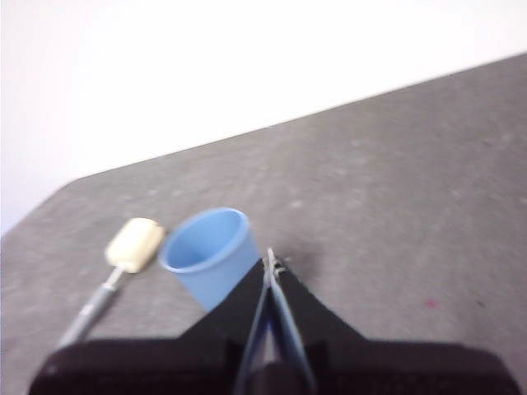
**Asked to hand over the right-hand one of the two as seen in the picture, which would you give, the handle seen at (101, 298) or the cup?**
The cup

**Which way in the image should the cup be dragged so it ends up nearer the handle, right or left?**
Left

